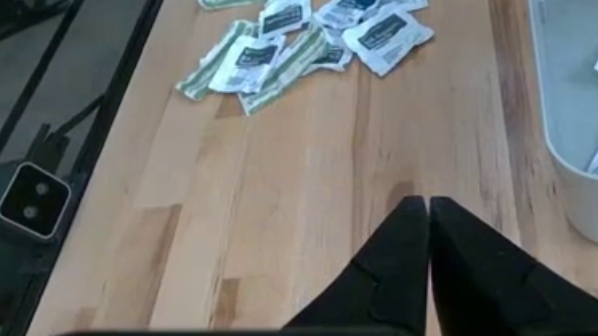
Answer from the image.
> Which of the surface at (375, 223) and the surface at (207, 204) is at the front, depth-wise?
(A) the surface at (375, 223) (B) the surface at (207, 204)
A
> Tell me how far into the scene the surface at (375, 293) sits, measured from the camera.
(A) 6.6 centimetres (B) 3.7 centimetres
A
> What's the 3D distance the surface at (47, 322) to the surface at (375, 293)?
(A) 302.1 centimetres (B) 35.2 centimetres (C) 72.1 centimetres (D) 147.6 centimetres
B
> Compute the norm of the vector from the surface at (289, 24) to the surface at (201, 36).
(A) 0.9 centimetres (B) 9.2 centimetres (C) 4.2 centimetres (D) 1.9 centimetres
B
